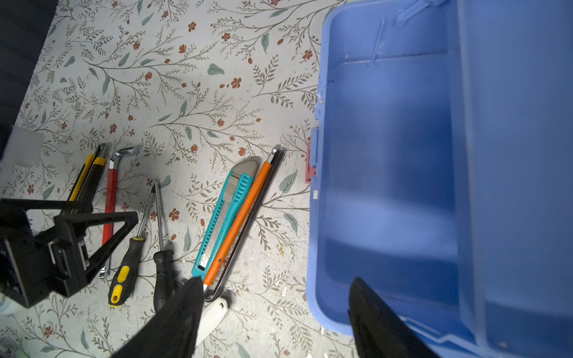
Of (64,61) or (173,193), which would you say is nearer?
(173,193)

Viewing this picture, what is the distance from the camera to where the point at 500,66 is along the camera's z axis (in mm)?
140

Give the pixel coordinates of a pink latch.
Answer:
[309,169]

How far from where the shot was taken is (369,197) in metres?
0.222

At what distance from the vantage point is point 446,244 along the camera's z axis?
197mm

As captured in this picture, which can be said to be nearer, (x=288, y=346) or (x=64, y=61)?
(x=288, y=346)

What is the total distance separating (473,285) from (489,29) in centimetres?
16.6

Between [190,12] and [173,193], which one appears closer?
[173,193]

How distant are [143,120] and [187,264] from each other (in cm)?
22.9

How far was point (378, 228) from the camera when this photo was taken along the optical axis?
215 mm

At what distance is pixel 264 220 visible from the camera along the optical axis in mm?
252

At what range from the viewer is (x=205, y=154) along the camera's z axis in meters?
0.290

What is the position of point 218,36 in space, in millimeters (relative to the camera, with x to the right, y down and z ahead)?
(-92, -207, 321)

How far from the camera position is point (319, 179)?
17.1 centimetres

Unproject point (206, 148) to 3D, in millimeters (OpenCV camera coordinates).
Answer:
(-102, -36, 292)

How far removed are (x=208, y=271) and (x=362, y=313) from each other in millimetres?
207

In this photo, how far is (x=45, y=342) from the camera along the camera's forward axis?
308 millimetres

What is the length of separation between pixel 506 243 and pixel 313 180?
0.414 feet
